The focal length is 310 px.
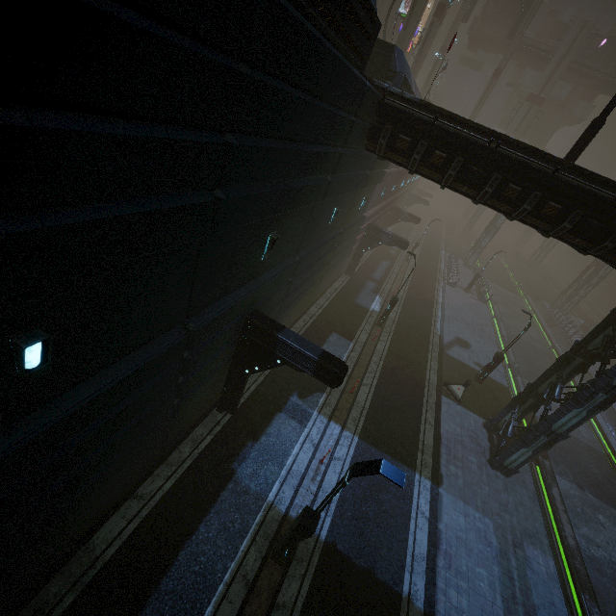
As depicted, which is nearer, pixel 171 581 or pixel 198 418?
pixel 171 581

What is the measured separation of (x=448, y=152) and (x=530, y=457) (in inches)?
546

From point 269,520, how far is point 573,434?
77.8 feet

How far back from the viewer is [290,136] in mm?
6531

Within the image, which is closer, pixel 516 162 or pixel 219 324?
pixel 219 324

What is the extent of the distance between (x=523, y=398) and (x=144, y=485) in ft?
56.6

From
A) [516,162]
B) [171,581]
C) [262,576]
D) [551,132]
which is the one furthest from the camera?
[551,132]

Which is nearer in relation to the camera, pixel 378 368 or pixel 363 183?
pixel 363 183

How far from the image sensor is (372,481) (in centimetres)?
1228

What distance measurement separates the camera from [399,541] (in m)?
10.8

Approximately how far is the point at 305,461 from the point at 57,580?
7496 mm

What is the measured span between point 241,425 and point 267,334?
15.6 ft

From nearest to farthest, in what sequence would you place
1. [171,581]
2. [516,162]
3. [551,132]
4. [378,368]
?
[171,581] → [516,162] → [378,368] → [551,132]

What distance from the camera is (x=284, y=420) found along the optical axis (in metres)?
13.1

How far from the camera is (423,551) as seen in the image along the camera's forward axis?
1082 centimetres

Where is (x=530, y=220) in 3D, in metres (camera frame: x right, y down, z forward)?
(7.67, -3.00, 10.60)

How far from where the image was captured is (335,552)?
32.2ft

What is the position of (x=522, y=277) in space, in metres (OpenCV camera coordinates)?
(38.18, -5.40, 54.91)

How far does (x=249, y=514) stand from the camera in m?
9.83

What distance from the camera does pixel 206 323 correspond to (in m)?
7.50

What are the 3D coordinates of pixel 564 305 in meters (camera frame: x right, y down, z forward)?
(34.56, -0.32, 41.50)

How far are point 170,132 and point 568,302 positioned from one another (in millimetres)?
52254

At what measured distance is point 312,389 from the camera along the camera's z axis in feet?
49.4
